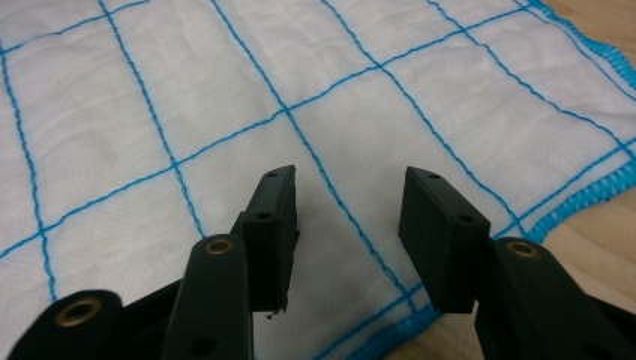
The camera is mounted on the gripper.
is pixel (458, 330) closer than 8cm to the camera
(Y/N) Answer: N.
Pixel (602, 192) further away than pixel (443, 71)? (Y/N) Answer: N.
What's the depth of pixel (633, 231) in this frame? Give it in cm. Number only. Answer: 11.3
What's the camera's distance to pixel (365, 125)? Give it in cm. Number only. Answer: 13.4
